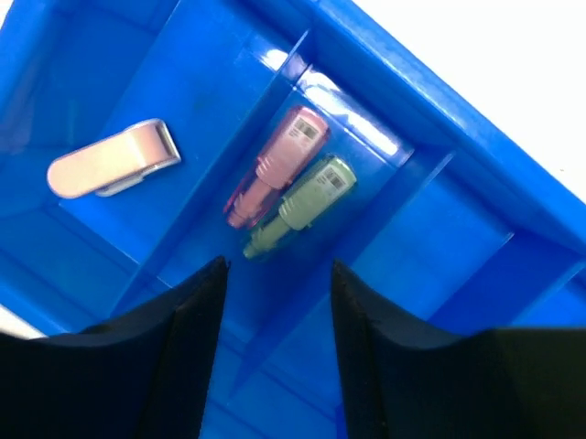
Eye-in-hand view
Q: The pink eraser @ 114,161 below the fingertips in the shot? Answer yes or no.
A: No.
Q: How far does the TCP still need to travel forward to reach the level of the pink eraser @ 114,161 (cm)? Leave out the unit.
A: 5.9
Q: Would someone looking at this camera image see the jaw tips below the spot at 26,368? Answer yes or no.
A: No.
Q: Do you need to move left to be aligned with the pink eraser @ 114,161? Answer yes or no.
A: Yes.
